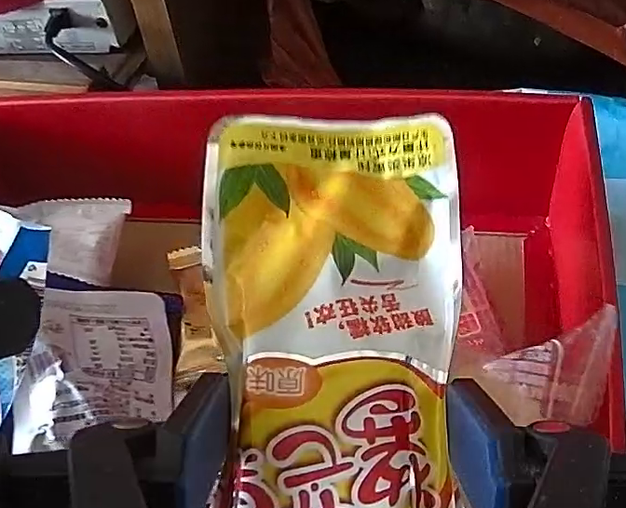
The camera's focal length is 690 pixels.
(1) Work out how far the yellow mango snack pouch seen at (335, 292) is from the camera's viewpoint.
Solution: That's 151 mm.
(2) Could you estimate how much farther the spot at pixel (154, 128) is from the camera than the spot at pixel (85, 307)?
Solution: Roughly 42 mm.
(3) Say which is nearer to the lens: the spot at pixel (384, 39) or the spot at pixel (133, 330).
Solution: Pretty sure it's the spot at pixel (133, 330).
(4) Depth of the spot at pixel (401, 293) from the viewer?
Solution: Maybe 151 mm.
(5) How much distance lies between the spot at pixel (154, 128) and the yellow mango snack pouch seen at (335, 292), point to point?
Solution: approx 157 mm
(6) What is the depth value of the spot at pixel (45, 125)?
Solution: It's 287 mm away.
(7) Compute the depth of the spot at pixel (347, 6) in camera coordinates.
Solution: Maybe 354 mm.
